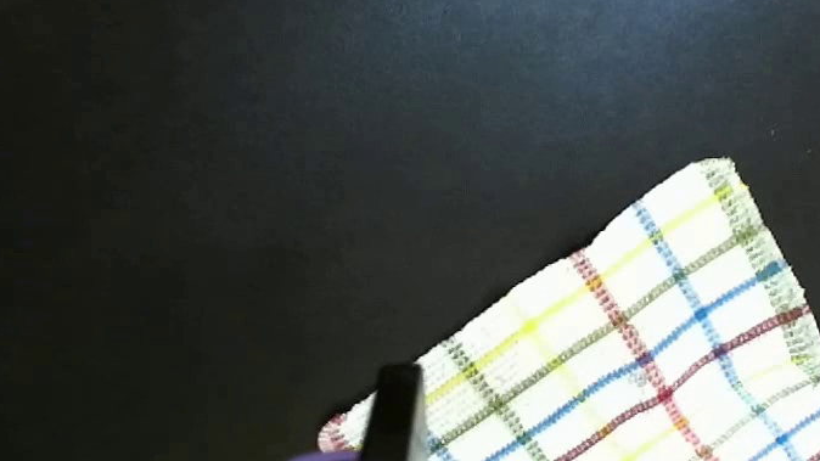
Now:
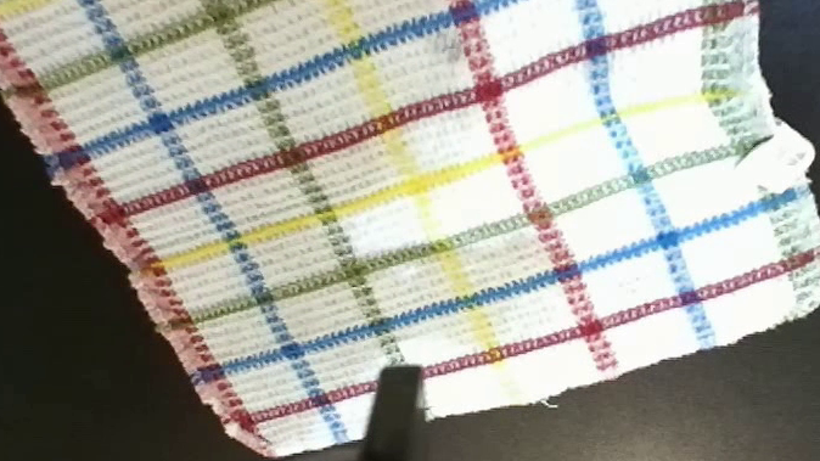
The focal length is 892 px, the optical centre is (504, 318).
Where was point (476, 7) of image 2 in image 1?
[651, 354]
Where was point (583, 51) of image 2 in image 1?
[712, 355]
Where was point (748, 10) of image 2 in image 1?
[805, 311]
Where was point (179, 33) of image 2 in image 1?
[473, 423]
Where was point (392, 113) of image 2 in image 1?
[608, 424]
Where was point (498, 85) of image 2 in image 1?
[670, 390]
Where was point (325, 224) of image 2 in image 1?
out of view
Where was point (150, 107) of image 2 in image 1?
out of view
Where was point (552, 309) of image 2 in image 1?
out of view
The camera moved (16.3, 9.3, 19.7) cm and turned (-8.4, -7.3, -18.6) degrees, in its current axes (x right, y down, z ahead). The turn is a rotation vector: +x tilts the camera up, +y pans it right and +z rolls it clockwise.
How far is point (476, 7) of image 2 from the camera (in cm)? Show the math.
Match in image 1: (651, 354)
Lens distortion: small
With the camera's turn undone = (651, 354) rotated by (8.4, 7.3, 18.6) degrees = (771, 289)
Disparity in x = 771 - 476 = 295 px
Pixels from centre = 771 - 504 = 267 px
Depth = (focal length * move right - pixels from centre * move ahead) / disparity = (892 * 16.3 - 267 * 19.7) / 295 = (14539.6 - 5259.9) / 295 = 9279.7 / 295 = 31.5 cm
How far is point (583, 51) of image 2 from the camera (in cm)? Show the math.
Match in image 1: (712, 355)
Lens distortion: small
With the camera's turn undone = (712, 355) rotated by (8.4, 7.3, 18.6) degrees = (832, 311)
Disparity in y = 311 - 51 = 260 px
Pixels from centre = 311 - 318 = -7 px
Depth = (focal length * move down - pixels from centre * move ahead) / disparity = (892 * 9.3 - (-7) * 19.7) / 260 = (8295.6 - (-137.9)) / 260 = 8433.5 / 260 = 32.4 cm
